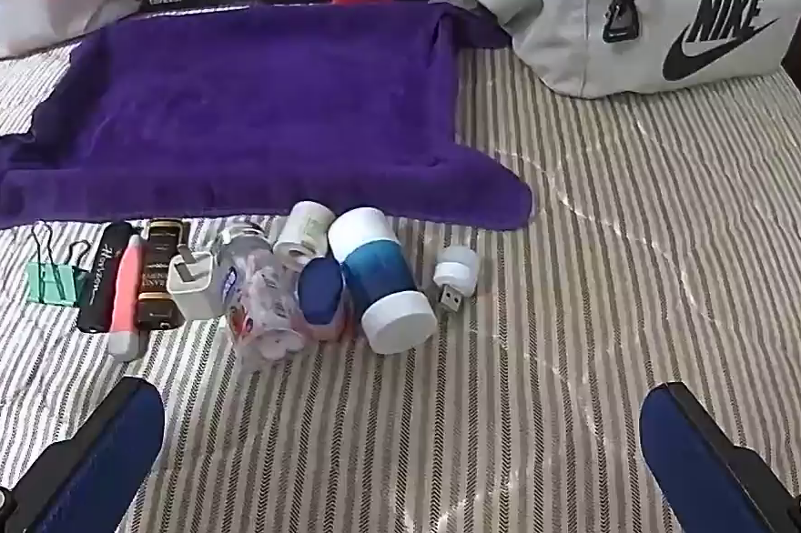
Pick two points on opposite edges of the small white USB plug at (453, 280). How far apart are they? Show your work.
True span ≈ 3.6 cm
Edges: (449, 309), (460, 245)
Span in the image = √((460 − 449)² + (309 − 245)²) = 65 px
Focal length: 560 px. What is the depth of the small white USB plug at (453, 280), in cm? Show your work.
Depth = focal length × true span / span in the image = 560 × 3.6 / 65 = 31.0 cm
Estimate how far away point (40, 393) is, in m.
0.267
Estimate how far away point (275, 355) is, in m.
0.278
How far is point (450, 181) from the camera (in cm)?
31.9
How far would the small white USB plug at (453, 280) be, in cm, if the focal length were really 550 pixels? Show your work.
Depth = focal length × true span / span in the image = 550 × 3.6 / 65 = 30.5 cm
